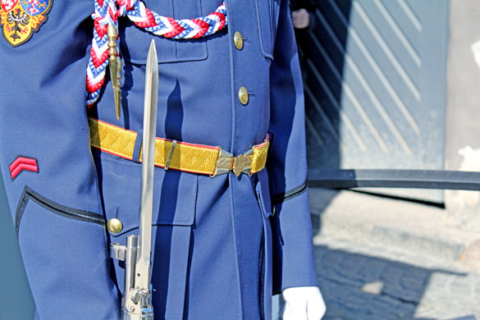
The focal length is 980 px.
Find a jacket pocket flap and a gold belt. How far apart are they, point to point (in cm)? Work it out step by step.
Jacket pocket flap: at (129, 194), depth ≈ 139.0 cm
Gold belt: at (179, 152), depth ≈ 140.6 cm
Offset across the image ≈ 9.2 cm
Depth offset = 140.6 - 139.0 = 1.6 cm
Total distance = √(offset across the image² + depth offset²) = √(9.2² + 1.6²) = 9.3 cm
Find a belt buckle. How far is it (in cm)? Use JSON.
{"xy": [234, 163], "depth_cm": 145.5}
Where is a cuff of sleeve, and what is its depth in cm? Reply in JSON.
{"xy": [293, 244], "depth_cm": 161.4}
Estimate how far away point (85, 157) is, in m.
1.331
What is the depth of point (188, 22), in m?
1.386
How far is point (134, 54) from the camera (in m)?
1.374
